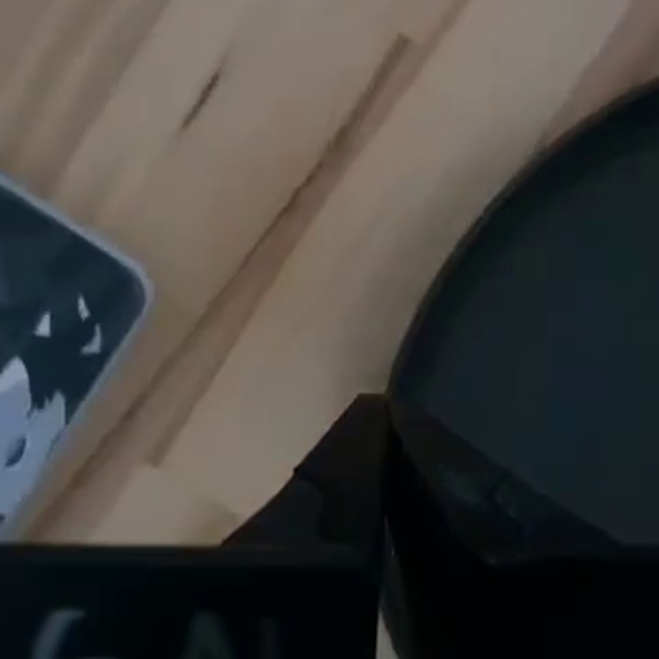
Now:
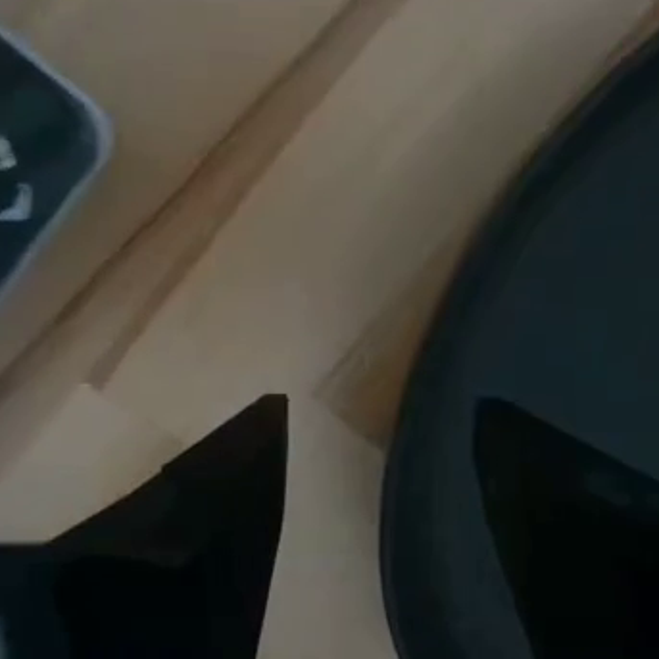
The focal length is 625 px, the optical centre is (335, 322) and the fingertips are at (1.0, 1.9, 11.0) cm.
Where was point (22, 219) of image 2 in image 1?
[96, 352]
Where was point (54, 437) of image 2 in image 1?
[127, 506]
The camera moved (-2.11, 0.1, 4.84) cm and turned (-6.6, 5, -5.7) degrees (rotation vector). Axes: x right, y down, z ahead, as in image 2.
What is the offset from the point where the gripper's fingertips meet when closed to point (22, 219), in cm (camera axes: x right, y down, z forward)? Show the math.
In image 1: (96, 352)
Lens distortion: small
With the camera's turn undone = (96, 352) rotated by (6.6, -5, 5.7) degrees = (32, 252)
Disparity in y = 252 - 219 = 33 px
Pixels from centre = 252 - 322 = -70 px
Depth = (focal length × move down - pixels from centre × move ahead) / disparity = (625 × 0.1 - (-70) × 4.84) / 33 = (62.5 - (-338.8)) / 33 = 401.3 / 33 = 12.2 cm
Right of the camera = (x - centre x) × depth / focal length = (22 - 335) × 12.2 / 625 = -6.1 cm
Down from the camera = (y - centre y) × depth / focal length = (219 - 322) × 12.2 / 625 = -2.0 cm
From the fingertips = (right, down, depth) - fingertips = (-6.1, -2.0, 12.2) - (1.0, 1.9, 11.0) = (-7.1, -3.9, 1.2) cm
Is that point where the fingertips would close? no
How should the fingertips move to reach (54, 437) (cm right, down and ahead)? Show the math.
In image 1: (127, 506)
Lens distortion: small
With the camera's turn undone = (127, 506) rotated by (6.6, -5, 5.7) degrees = (57, 411)
Disparity in y = 411 - 437 = -26 px
Pixels from centre = 411 - 322 = 89 px
Depth = (focal length × move down - pixels from centre × move ahead) / disparity = (625 × 0.1 - 89 × 4.84) / (-26) = (62.5 - 430.76) / (-26) = -368.26 / (-26) = 14.2 cm
Right of the camera = (x - centre x) × depth / focal length = (54 - 335) × 14.2 / 625 = -6.4 cm
Down from the camera = (y - centre y) × depth / focal length = (437 - 322) × 14.2 / 625 = 2.6 cm
From the fingertips = (right, down, depth) - fingertips = (-6.4, 2.6, 14.2) - (1.0, 1.9, 11.0) = (-7.4, 0.7, 3.2) cm
Is that point where the fingertips would close? no
